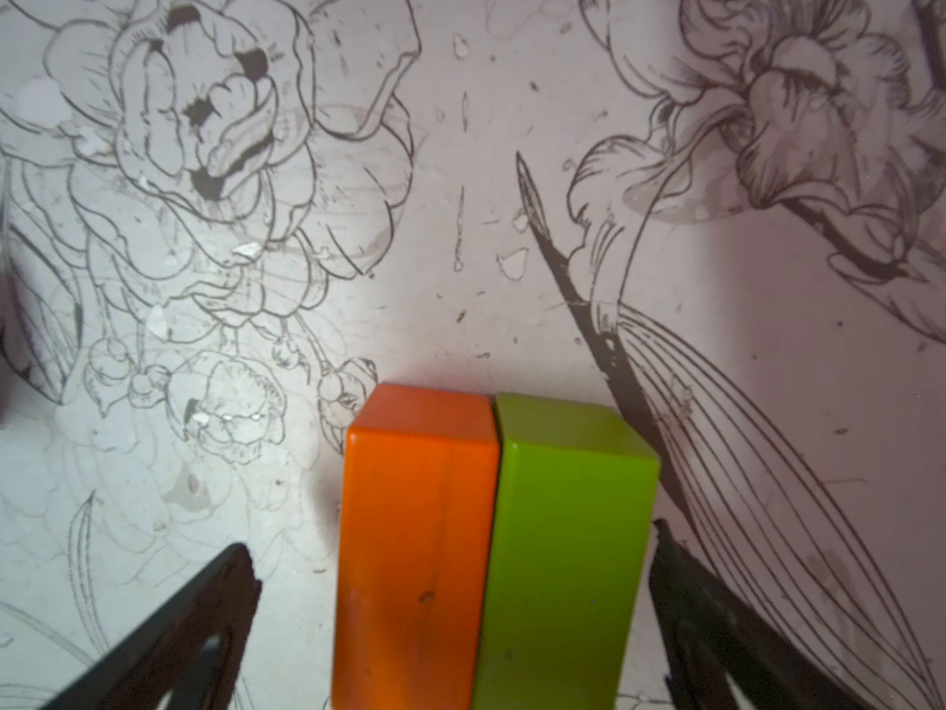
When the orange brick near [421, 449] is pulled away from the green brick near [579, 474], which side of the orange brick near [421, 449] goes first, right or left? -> Left.
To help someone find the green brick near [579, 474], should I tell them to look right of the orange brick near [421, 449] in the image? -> Yes.
